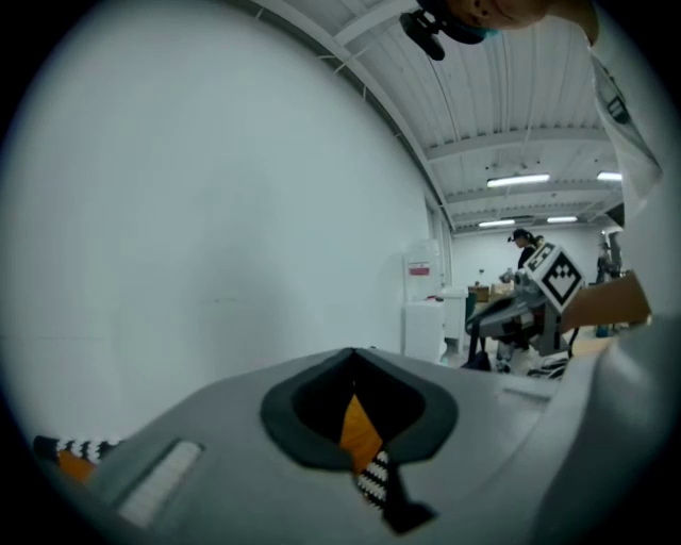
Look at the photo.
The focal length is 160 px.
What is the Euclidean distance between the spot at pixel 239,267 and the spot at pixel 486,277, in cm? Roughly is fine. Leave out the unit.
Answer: 609
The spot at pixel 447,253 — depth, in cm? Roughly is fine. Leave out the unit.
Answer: 391
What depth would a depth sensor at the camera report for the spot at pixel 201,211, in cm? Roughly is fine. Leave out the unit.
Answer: 37
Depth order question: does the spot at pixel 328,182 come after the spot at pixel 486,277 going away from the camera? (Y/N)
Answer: N
